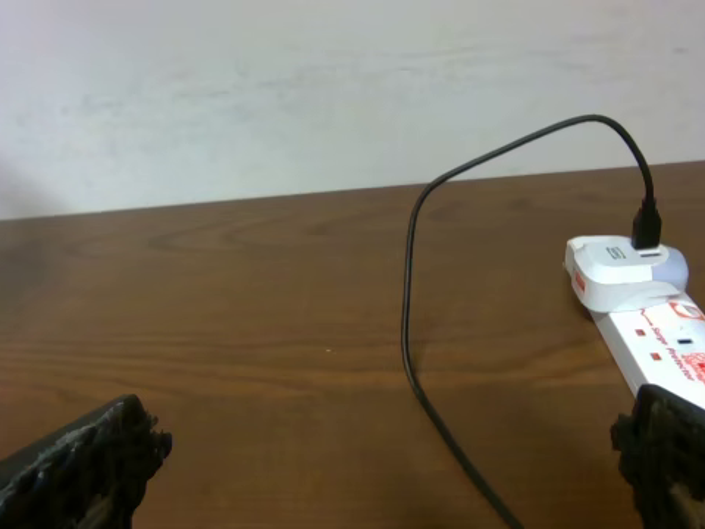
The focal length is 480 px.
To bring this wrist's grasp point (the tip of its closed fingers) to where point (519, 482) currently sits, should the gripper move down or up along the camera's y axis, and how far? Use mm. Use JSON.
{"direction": "down", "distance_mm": 85}

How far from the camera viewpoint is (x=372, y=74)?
1.809 feet

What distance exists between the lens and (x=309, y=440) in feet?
0.996

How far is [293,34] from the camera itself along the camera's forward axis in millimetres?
538

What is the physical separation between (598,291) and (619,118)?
0.338 m

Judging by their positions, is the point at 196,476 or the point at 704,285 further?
the point at 704,285

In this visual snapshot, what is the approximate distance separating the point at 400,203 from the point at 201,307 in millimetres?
260

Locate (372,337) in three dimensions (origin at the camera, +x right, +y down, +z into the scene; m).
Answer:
(0.016, 0.057, 0.377)

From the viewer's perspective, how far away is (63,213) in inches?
27.21

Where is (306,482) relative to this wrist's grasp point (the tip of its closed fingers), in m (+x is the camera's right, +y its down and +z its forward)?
(-0.032, 0.092, 0.184)

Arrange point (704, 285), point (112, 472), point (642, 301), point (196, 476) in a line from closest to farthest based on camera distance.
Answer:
point (112, 472) → point (196, 476) → point (642, 301) → point (704, 285)

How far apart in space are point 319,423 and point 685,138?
1.814ft

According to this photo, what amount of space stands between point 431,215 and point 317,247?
134 millimetres

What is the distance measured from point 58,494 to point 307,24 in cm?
54.9

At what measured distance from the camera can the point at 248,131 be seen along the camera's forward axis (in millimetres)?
603

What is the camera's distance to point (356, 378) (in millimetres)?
343

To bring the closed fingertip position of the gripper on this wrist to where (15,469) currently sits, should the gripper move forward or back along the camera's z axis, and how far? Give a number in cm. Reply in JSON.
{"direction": "back", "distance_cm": 2.4}

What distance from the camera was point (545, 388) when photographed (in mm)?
306

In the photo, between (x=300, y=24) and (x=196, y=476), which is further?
(x=300, y=24)

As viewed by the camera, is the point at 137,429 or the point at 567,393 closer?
the point at 137,429

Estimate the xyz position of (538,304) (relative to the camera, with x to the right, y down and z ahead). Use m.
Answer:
(0.150, 0.033, 0.376)

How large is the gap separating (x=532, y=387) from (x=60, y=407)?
0.342 m

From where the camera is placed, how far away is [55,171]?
2.154 feet

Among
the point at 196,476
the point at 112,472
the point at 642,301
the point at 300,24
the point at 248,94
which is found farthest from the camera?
the point at 248,94

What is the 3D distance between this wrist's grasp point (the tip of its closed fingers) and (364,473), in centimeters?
20.2

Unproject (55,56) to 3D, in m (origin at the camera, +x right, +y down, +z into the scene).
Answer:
(-0.349, -0.245, 0.576)

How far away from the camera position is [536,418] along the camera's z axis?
289 millimetres
